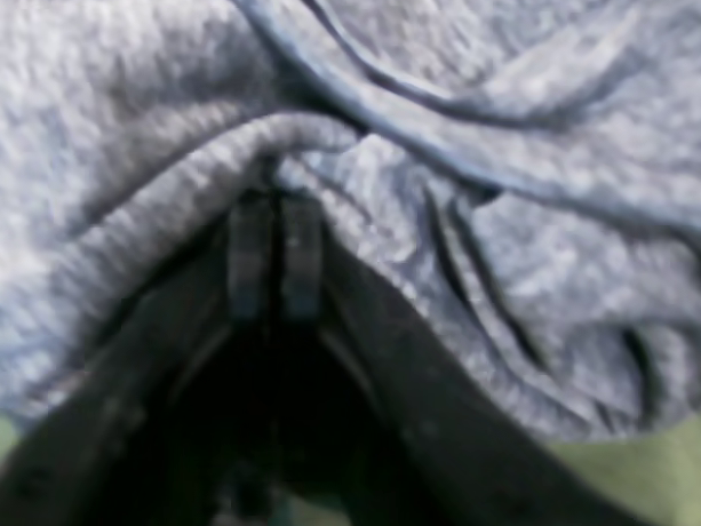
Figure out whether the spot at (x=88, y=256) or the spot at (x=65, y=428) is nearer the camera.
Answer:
the spot at (x=65, y=428)
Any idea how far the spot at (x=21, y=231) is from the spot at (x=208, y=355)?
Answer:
around 0.047m
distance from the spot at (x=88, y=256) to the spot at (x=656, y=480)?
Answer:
around 0.140m
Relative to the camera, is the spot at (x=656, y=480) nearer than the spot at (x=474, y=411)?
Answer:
no
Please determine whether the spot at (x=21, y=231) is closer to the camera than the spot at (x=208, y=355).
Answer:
no
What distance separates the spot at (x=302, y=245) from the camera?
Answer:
around 0.090m
